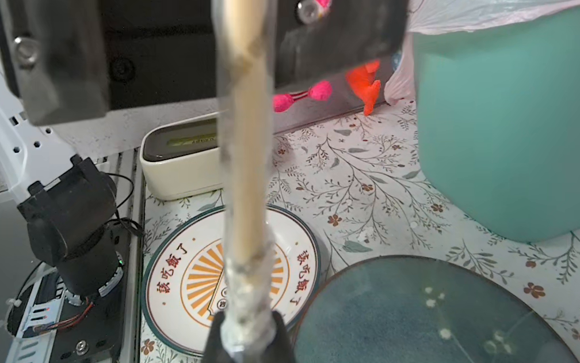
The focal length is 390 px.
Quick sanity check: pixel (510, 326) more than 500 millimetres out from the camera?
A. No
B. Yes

A. No

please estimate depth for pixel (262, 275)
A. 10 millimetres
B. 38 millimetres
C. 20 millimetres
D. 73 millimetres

D. 73 millimetres

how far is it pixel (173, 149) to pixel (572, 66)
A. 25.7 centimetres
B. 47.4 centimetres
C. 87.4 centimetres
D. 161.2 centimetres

B. 47.4 centimetres

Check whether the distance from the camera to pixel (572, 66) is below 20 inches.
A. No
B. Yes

B. Yes

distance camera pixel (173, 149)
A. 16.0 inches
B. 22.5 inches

B. 22.5 inches

